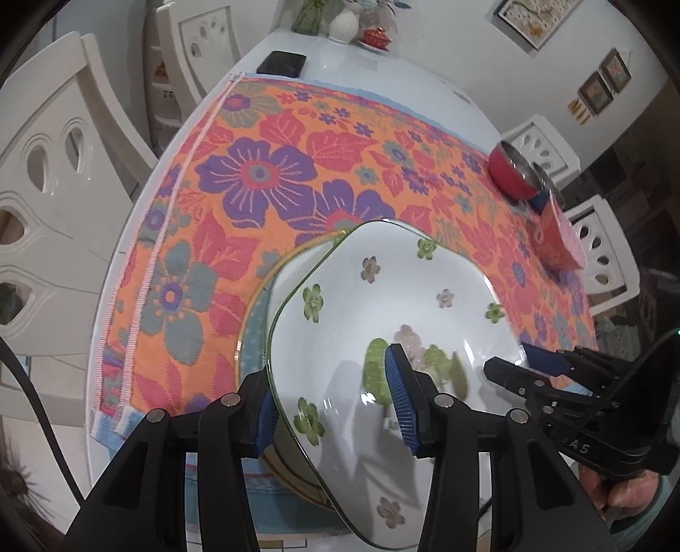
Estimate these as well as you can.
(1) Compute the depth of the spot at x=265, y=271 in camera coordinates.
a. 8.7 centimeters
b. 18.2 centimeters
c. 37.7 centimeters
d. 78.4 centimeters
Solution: b. 18.2 centimeters
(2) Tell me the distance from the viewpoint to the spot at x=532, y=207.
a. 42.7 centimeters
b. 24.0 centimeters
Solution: a. 42.7 centimeters
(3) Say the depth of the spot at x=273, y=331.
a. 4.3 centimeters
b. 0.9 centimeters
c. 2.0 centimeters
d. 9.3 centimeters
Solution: d. 9.3 centimeters
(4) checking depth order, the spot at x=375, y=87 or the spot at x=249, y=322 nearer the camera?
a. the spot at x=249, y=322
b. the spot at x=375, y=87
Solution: a. the spot at x=249, y=322
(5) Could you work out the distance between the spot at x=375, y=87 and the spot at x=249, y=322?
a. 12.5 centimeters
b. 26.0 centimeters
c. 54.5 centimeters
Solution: c. 54.5 centimeters
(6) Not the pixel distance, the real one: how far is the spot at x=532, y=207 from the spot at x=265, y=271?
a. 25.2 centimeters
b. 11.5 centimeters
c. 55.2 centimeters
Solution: c. 55.2 centimeters
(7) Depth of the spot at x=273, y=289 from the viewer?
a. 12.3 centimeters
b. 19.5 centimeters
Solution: a. 12.3 centimeters
